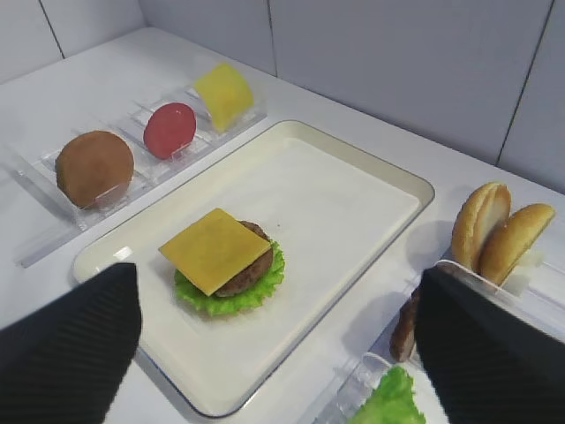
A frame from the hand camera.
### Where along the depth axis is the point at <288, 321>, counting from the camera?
About 42.7 centimetres.

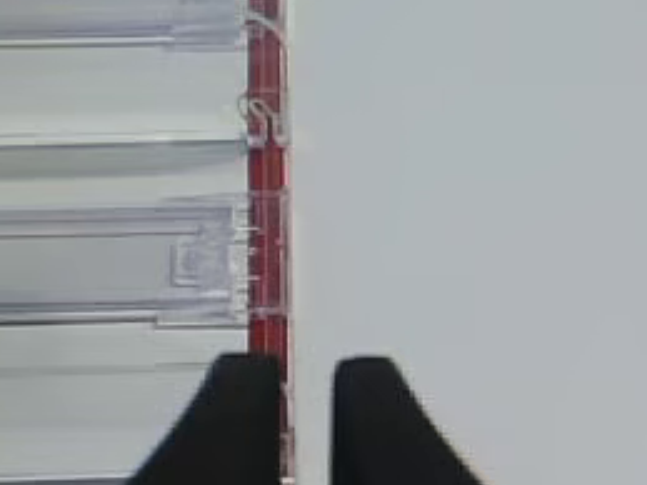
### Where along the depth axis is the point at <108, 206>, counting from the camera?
About 34.6 centimetres.

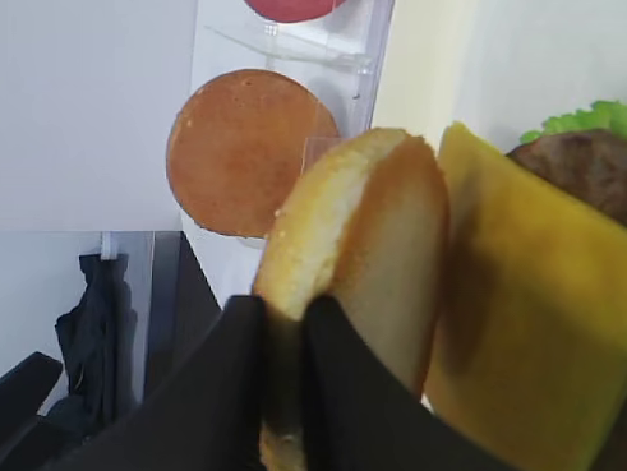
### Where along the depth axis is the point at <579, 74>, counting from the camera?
About 19.9 centimetres.

